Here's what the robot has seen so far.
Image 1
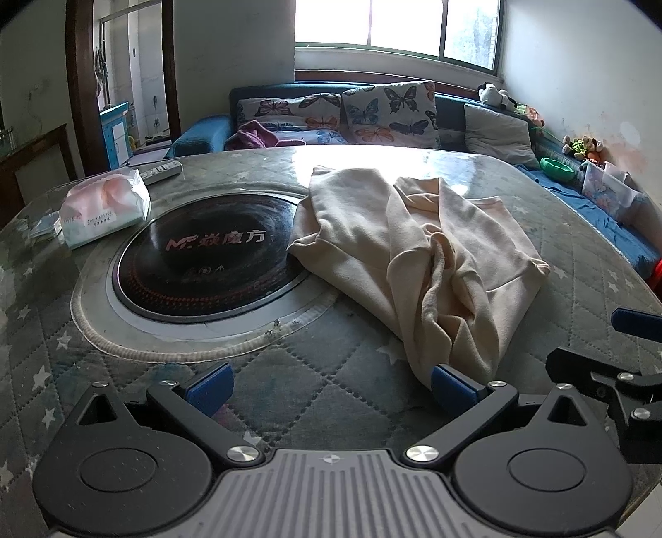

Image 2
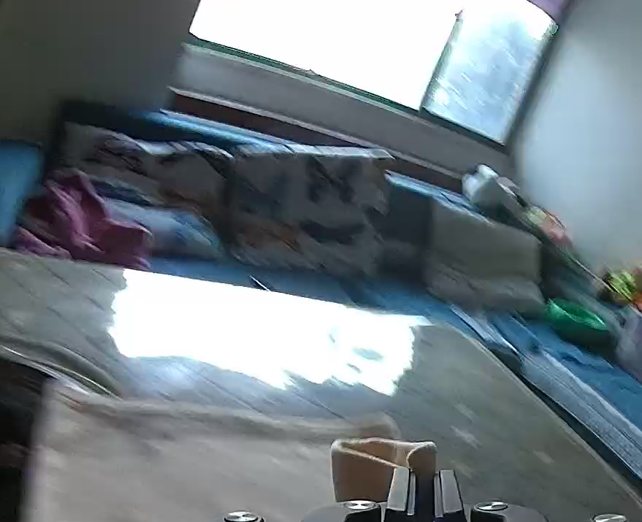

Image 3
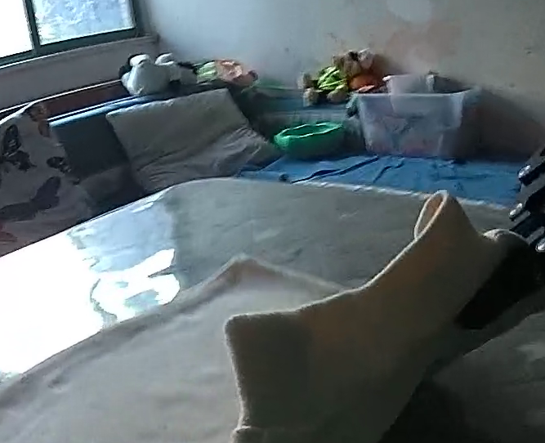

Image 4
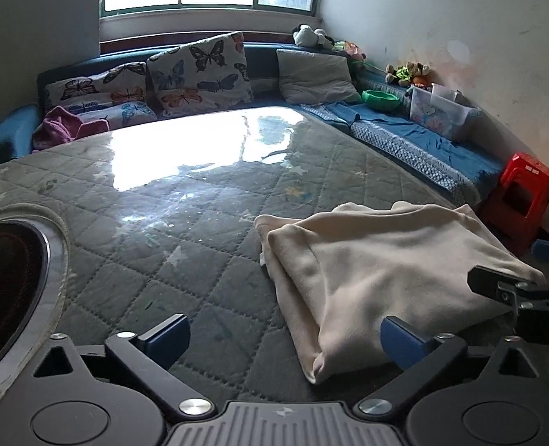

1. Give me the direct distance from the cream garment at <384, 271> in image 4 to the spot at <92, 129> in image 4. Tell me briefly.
Straight line: 54.5 in.
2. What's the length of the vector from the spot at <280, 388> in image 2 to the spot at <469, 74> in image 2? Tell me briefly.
About 116.0 in, straight-line.
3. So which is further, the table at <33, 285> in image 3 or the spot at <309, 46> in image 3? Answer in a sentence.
The spot at <309, 46> in image 3 is the more distant one.
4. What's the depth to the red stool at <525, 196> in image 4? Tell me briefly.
Looks like 49.7 in.
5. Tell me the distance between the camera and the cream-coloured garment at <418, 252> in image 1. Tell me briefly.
Approximately 8.3 in.
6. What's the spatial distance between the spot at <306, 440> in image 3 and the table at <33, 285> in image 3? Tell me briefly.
~18.5 in
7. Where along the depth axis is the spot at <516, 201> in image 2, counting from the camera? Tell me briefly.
The spot at <516, 201> in image 2 sits about 96.2 in away.
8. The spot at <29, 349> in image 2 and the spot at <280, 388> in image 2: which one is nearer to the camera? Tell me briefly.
The spot at <29, 349> in image 2 is closer.
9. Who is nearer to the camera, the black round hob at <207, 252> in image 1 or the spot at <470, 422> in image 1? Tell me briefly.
The spot at <470, 422> in image 1, it seems.
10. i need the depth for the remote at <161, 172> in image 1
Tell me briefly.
Depth: 17.4 in.
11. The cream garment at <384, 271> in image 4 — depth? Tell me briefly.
The depth is 8.7 in.
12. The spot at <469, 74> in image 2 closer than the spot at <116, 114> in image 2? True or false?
false
